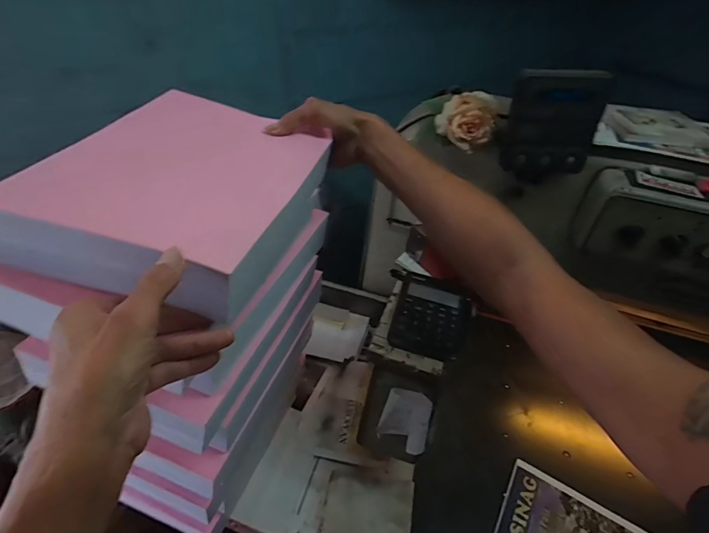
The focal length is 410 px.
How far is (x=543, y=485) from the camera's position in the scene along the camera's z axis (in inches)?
29.73

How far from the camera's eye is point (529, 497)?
0.737 meters

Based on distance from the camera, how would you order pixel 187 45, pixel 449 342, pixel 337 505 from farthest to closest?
1. pixel 187 45
2. pixel 337 505
3. pixel 449 342

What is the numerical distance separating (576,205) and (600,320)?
1.412ft

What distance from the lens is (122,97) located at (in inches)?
40.30

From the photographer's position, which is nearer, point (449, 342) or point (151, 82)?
point (449, 342)

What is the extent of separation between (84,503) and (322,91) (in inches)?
48.67

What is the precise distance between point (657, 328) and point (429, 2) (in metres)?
1.213

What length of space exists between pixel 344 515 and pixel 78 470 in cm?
57.3

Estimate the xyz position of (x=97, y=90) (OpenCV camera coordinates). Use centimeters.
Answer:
(-62.6, -42.8, 99.4)

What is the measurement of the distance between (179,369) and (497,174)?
585mm

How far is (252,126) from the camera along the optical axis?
489 millimetres

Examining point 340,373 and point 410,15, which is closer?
point 340,373

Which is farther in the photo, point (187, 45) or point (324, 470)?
point (187, 45)

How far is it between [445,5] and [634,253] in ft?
3.669

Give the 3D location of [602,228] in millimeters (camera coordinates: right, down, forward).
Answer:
(402, -61, 663)

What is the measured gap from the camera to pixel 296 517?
0.669m

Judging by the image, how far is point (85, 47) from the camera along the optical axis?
0.922m

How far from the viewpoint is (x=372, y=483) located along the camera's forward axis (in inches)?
28.30

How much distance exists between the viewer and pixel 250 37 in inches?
42.65

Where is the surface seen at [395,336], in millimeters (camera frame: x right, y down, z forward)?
(59, 102, 591)

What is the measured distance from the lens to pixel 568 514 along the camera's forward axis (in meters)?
0.721

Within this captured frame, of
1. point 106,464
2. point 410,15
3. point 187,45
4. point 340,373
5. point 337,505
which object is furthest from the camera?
point 410,15
